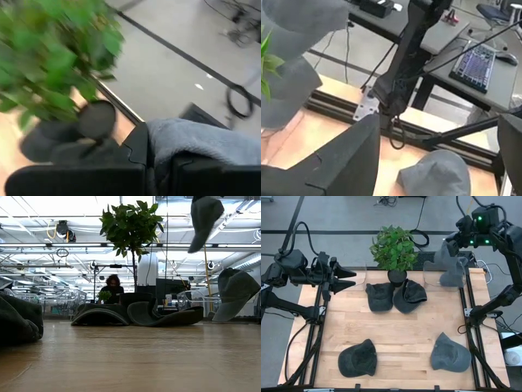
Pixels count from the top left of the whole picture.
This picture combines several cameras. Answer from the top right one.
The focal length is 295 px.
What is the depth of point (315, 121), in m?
0.799
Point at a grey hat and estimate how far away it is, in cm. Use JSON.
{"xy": [435, 184], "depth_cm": 70.7}
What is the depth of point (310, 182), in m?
0.060
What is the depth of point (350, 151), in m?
0.076
